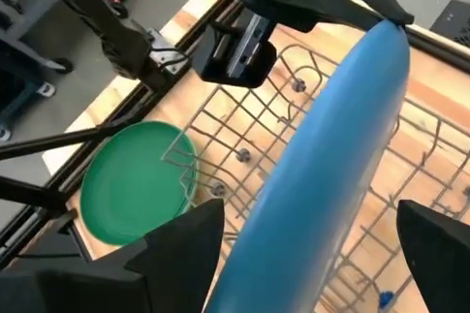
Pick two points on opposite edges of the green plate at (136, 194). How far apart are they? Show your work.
Actual size ~ 26.0 cm
Opposite edges: (80, 212), (194, 147)
Apparent size = sqrt((194 - 80)**2 + (212 - 147)**2) = 131 px
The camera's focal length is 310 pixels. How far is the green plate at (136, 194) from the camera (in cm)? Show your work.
Depth = focal length * actual size / apparent size = 310 * 26.0 / 131 = 61.5 cm
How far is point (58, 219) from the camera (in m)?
0.711
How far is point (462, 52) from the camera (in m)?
0.504
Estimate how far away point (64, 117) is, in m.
2.150
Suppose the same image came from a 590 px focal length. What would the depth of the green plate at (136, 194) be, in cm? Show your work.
Depth = focal length * actual size / apparent size = 590 * 26.0 / 131 = 117.1 cm
